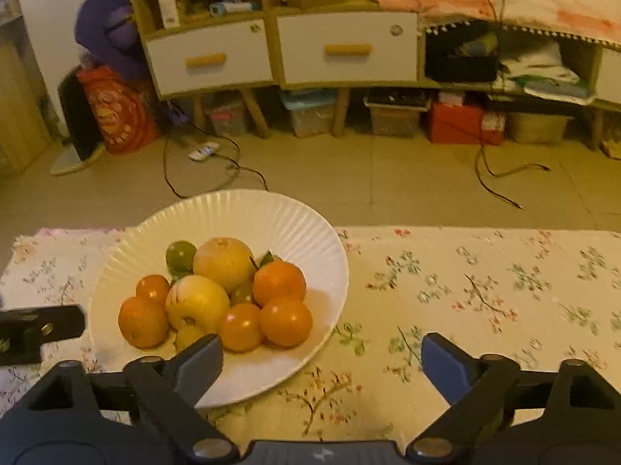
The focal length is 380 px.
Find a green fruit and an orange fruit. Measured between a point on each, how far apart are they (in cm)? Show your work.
Green fruit: at (181, 252), depth ≈ 30.1 cm
Orange fruit: at (284, 320), depth ≈ 23.1 cm
Difference in the image plane ≈ 10.5 cm
Depth difference = 30.1 - 23.1 = 7.0 cm
Straight-line distance = √(difference in the image plane² + depth difference²) = √(10.5² + 7.0²) = 12.6 cm
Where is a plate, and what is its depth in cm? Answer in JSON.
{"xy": [276, 222], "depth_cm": 32.7}
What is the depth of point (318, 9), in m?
0.799
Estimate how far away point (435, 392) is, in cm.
23.5
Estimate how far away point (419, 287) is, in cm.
29.9
